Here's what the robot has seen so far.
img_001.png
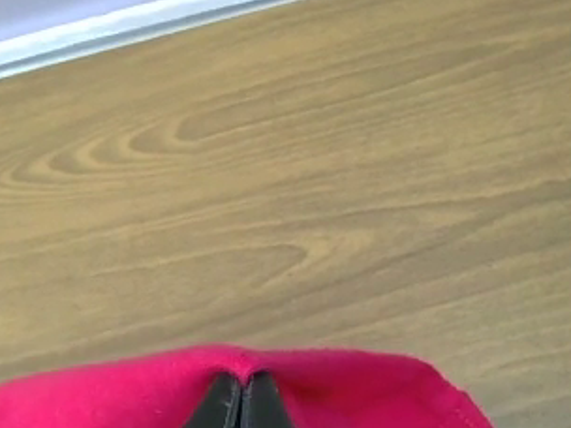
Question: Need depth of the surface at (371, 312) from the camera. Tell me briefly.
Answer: Close to 30.1 cm.

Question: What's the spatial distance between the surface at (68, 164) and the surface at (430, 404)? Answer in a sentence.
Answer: My estimate is 23.2 cm.

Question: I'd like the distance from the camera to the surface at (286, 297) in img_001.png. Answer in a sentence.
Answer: I'd say 31.1 cm.

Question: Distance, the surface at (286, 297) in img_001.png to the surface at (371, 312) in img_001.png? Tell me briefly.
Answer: 3.6 cm

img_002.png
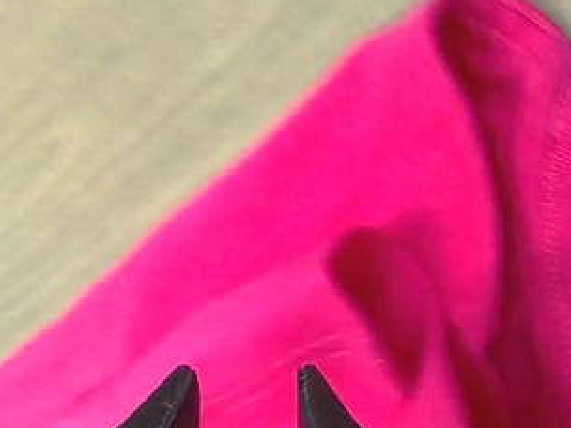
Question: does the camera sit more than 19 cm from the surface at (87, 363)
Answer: yep

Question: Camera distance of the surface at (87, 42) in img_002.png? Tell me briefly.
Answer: 29.1 cm or so.

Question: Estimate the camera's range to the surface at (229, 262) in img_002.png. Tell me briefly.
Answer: 24.0 cm or so.

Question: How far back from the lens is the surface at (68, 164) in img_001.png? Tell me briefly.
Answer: 36.0 cm, roughly.

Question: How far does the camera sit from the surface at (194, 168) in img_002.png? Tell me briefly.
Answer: 26.0 cm or so.

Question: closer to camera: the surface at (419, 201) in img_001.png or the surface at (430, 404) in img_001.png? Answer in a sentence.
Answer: The surface at (430, 404) in img_001.png is in front.

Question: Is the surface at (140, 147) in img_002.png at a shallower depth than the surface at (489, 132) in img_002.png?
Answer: nope

